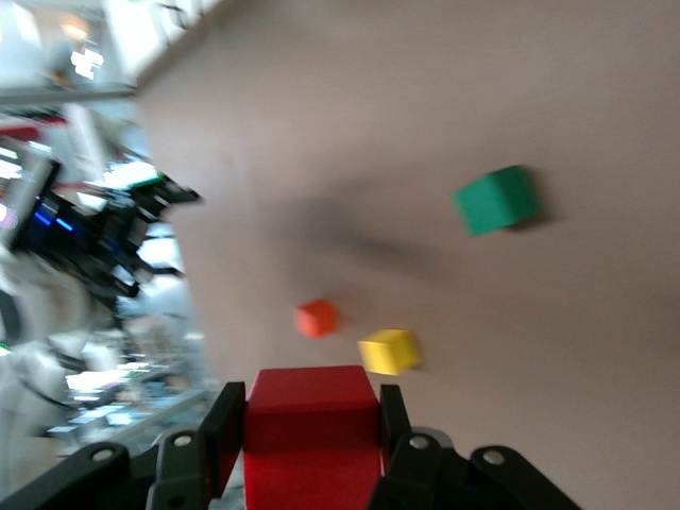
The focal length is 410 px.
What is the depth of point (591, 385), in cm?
39.4
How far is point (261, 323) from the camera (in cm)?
102.9
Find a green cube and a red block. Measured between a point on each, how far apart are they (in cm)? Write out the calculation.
Green cube: pixel (502, 199), depth ~ 35.8 cm
Red block: pixel (315, 318), depth ~ 71.0 cm
Gap in the image plane ~ 24.3 cm
Depth gap = 71.0 - 35.8 = 35.2 cm
Total distance = sqrt(gap in the image plane**2 + depth gap**2) = sqrt(24.3**2 + 35.2**2) = 42.8 cm
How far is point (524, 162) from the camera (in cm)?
38.2
